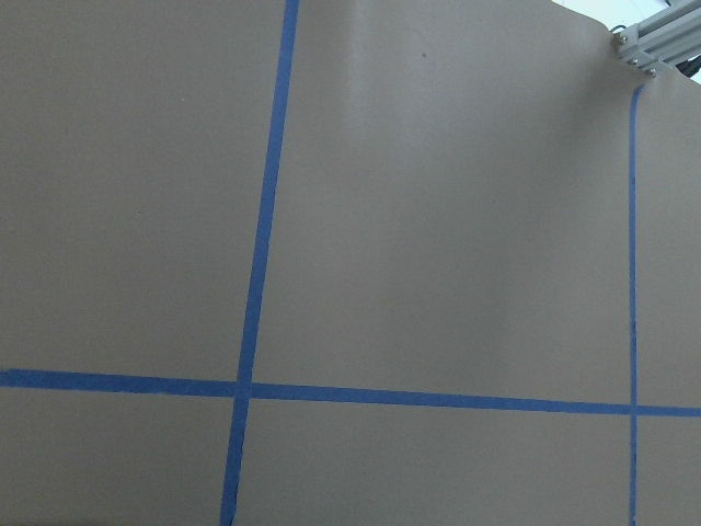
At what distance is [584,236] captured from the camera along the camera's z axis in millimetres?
500

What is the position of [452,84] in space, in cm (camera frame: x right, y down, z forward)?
(8.8, -15.7, 44.2)

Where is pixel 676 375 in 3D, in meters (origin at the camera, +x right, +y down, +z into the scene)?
(0.349, 0.117, 0.545)

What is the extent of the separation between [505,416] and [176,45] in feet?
1.241

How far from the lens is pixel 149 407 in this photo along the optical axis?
0.305 meters

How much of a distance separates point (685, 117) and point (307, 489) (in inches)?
23.64

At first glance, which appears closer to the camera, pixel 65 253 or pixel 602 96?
pixel 65 253

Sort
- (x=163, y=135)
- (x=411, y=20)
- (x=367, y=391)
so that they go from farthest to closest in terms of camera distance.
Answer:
1. (x=411, y=20)
2. (x=367, y=391)
3. (x=163, y=135)

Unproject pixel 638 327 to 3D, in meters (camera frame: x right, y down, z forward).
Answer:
(0.295, 0.063, 0.524)

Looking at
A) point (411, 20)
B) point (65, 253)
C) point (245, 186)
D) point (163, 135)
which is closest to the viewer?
point (65, 253)

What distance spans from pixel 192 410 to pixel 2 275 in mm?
131

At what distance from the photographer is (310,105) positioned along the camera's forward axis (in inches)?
14.78

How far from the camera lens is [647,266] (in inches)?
21.33

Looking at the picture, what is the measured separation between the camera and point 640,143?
558mm

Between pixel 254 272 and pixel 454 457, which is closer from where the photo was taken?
pixel 254 272

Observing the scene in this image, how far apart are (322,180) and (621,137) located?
36.1 cm

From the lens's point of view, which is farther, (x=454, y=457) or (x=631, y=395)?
(x=631, y=395)

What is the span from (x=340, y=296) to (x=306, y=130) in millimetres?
123

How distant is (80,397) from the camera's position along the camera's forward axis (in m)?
0.289

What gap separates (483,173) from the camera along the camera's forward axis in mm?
447

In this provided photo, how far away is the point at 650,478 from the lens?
50.8 centimetres

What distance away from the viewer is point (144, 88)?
322 millimetres

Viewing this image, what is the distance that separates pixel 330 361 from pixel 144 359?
0.405 feet
